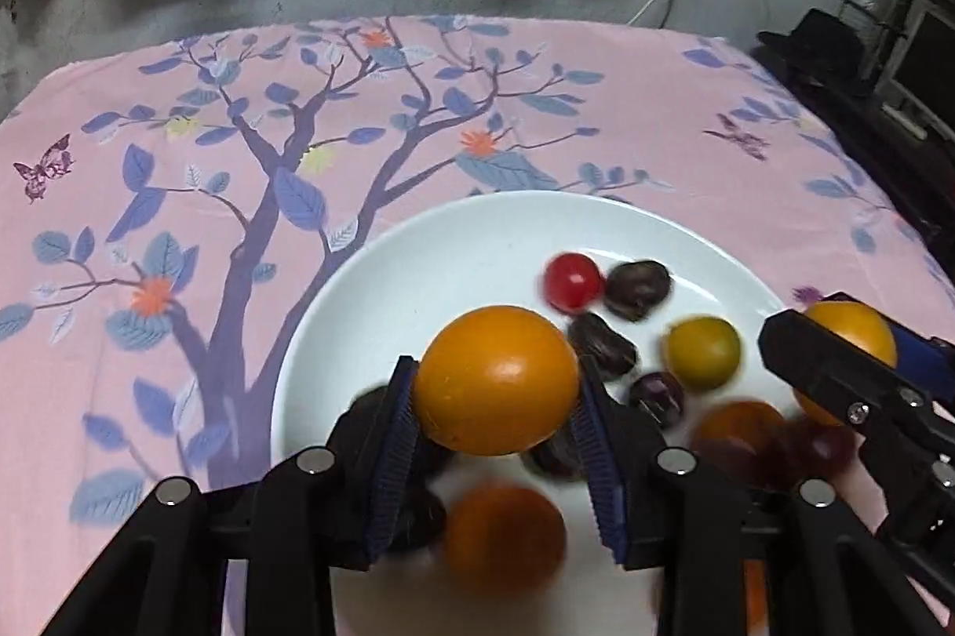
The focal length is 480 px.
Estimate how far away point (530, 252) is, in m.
0.252
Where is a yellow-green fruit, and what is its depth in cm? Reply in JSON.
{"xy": [702, 352], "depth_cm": 19.7}
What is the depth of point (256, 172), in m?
0.276
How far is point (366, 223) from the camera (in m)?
0.265
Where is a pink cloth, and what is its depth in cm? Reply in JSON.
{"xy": [109, 176], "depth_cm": 25.3}
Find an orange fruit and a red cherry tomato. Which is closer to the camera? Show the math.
Orange fruit: pixel (496, 380), depth ≈ 9.7 cm
Red cherry tomato: pixel (570, 279), depth ≈ 22.6 cm
Depths: 9.7 < 22.6
Answer: orange fruit
